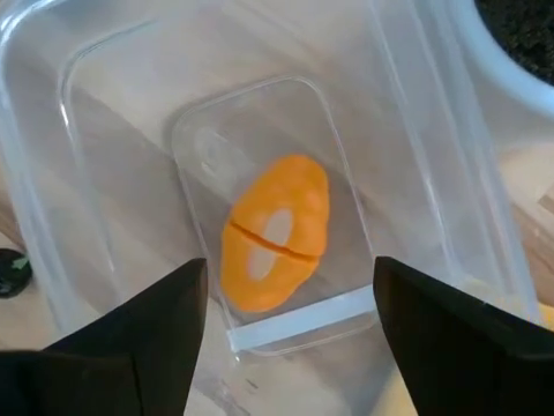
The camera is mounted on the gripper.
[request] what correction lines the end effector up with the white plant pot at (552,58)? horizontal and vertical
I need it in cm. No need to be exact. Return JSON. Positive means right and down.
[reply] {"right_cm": 7, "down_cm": -6}
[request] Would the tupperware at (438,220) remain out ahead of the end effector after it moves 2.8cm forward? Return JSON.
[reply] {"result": true}
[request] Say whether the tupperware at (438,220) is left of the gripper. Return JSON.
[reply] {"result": false}
